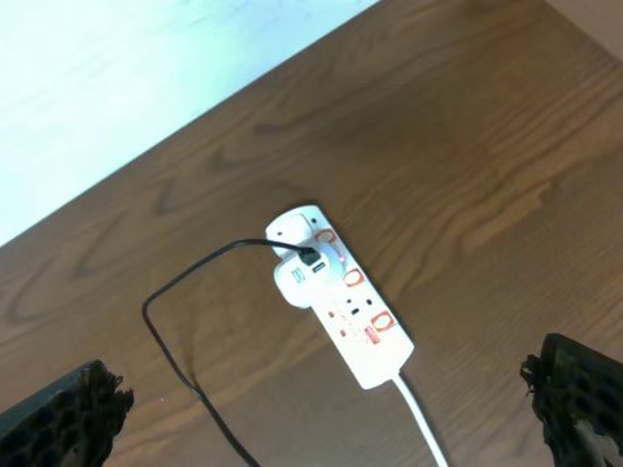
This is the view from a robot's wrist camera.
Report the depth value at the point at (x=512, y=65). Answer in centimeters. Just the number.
51.3
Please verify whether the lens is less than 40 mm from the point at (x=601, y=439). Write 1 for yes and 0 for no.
0
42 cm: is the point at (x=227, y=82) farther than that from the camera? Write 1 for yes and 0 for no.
1
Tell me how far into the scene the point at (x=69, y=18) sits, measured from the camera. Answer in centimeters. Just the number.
40.0
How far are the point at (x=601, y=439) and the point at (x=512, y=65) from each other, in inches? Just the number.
21.4
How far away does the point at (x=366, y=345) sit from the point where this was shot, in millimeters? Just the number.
418
